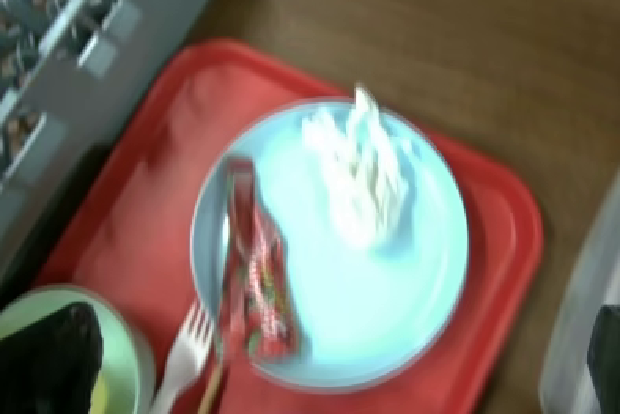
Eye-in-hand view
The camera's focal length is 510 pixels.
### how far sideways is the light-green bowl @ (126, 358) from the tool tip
Left 13.4 cm.

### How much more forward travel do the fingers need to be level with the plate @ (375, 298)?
19.1 cm.

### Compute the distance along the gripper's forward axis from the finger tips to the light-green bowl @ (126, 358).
15.4 cm.

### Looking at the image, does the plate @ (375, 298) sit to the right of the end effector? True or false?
True.

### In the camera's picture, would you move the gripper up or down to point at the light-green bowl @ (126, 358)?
Down.

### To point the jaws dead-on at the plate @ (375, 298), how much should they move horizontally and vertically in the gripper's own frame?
Right 1.9 cm / down 16.2 cm.

